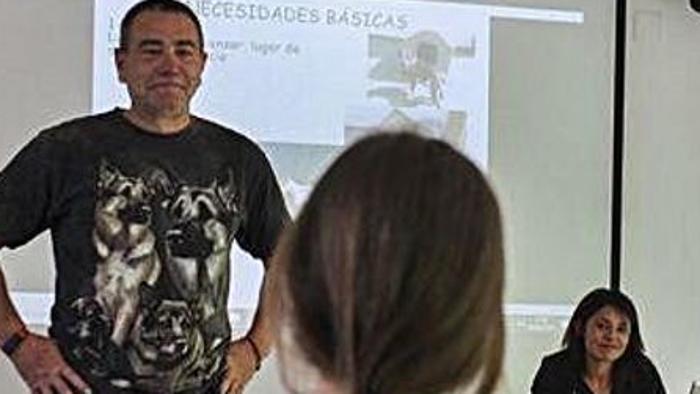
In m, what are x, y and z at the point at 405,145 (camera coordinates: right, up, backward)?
(0.04, 0.04, -1.33)

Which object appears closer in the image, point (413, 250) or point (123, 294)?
point (413, 250)

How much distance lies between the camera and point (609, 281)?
5994mm

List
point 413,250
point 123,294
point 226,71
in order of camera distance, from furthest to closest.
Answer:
point 226,71
point 123,294
point 413,250

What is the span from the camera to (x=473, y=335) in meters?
1.29

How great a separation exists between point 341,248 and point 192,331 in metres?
1.54

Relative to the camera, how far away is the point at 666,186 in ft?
20.0

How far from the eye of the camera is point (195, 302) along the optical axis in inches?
111

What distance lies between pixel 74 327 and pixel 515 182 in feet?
10.8

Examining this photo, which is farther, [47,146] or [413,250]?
[47,146]

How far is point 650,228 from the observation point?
6.09m

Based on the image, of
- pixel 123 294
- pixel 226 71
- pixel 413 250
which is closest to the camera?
pixel 413 250

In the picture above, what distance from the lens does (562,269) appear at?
19.5 ft

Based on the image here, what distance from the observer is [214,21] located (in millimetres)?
5597

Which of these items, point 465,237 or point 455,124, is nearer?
point 465,237

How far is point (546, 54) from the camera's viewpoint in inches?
235

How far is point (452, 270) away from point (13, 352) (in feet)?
5.67

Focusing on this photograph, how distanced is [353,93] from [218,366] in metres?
2.99

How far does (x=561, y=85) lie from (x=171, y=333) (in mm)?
3431

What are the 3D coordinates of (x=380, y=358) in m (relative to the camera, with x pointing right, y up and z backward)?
(0.02, -0.12, -1.27)

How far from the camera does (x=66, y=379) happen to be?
2757mm

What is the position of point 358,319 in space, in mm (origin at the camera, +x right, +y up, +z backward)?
(7, -93, -1276)

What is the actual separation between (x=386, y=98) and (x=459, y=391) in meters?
4.50
